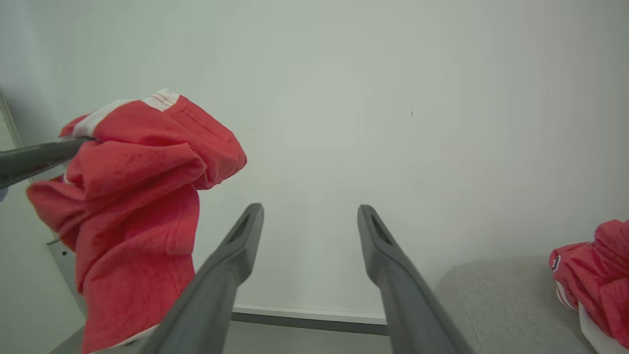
How much further from the lens than the hanging garment at (137, 207) is the spot at (48, 299)?
roughly 500 millimetres
How much further from the lens than the spot at (332, 114) is the spot at (318, 296)?
roughly 168 millimetres
How much further from the lens than the spot at (213, 305) is the spot at (266, 18)?
roughly 442 millimetres
How much further from the lens than the spot at (114, 287) is the spot at (438, 245)?
roughly 403 millimetres
What's the as-the-crow-flies distance from the spot at (48, 299) to the hanging garment at (137, 207)?
roughly 873 millimetres
